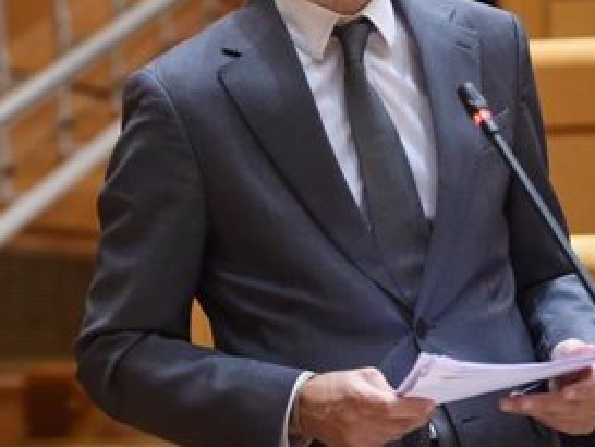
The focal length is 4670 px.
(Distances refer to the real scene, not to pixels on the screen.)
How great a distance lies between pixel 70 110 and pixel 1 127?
118cm

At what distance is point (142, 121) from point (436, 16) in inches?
8.1

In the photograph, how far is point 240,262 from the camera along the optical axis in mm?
2619

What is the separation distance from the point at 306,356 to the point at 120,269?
113 millimetres

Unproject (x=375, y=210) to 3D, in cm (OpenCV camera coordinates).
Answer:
(4, -1, 260)

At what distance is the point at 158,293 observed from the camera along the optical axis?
256 centimetres

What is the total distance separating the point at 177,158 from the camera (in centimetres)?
259

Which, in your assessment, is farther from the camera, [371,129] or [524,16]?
[524,16]

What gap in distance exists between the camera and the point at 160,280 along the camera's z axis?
8.41ft

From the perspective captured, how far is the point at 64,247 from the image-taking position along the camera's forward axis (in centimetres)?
658

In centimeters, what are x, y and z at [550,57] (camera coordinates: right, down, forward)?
(26, -17, 487)

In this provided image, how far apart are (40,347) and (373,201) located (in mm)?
3794

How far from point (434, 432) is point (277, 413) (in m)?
0.14

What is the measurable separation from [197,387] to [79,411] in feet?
11.0

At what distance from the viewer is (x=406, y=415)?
228 centimetres

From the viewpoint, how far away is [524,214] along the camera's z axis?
8.88ft

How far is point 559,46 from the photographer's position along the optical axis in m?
4.90

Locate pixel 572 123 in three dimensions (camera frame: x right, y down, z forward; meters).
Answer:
(0.29, -0.10, 4.85)

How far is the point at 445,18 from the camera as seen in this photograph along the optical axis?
8.92 feet

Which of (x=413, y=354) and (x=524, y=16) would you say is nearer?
(x=413, y=354)
